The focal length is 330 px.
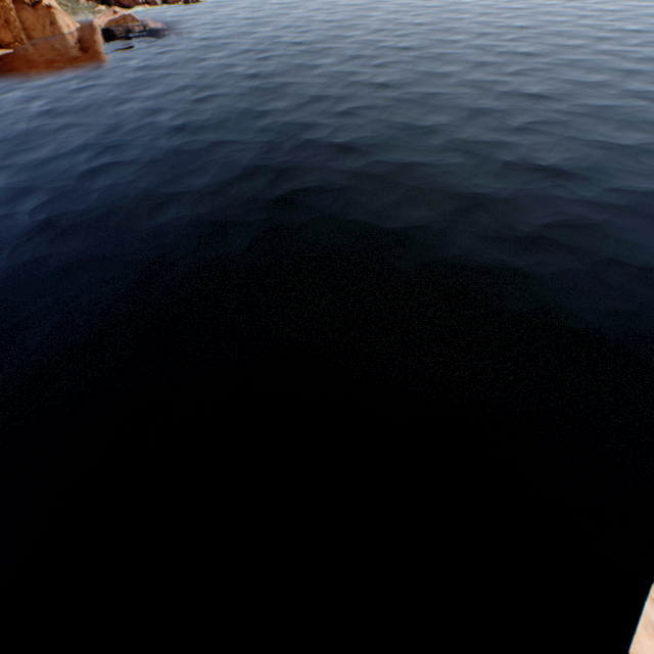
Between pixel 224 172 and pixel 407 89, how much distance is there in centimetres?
2998

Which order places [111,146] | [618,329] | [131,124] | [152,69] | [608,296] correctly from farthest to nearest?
1. [152,69]
2. [131,124]
3. [111,146]
4. [608,296]
5. [618,329]

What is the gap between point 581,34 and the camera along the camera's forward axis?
60.5 metres

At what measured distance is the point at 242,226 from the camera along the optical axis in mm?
25594

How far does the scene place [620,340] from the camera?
1805 cm

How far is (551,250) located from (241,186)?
25.4 m

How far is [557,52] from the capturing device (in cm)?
5344

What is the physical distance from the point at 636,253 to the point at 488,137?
768 inches

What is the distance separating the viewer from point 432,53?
180 feet

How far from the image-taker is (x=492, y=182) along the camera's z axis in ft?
94.5

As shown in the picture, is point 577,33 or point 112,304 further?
point 577,33

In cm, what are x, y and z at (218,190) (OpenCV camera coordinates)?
(-968, -1213, 2908)

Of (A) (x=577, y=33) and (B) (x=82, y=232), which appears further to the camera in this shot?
(A) (x=577, y=33)

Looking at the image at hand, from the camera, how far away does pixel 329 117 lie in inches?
1533

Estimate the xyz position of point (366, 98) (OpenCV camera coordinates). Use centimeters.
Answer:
(511, -2964, 4244)

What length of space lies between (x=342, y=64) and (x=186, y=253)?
47.9 metres

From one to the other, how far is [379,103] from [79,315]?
134 feet

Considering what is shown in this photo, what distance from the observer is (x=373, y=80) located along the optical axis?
46.8 m

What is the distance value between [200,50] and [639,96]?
68404mm

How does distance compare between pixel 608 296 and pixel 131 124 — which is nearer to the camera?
pixel 608 296

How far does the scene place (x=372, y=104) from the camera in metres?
41.0

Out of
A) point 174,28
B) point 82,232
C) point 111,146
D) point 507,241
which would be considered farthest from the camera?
point 174,28

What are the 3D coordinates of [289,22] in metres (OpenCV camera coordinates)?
(-8.33, -67.87, 73.00)
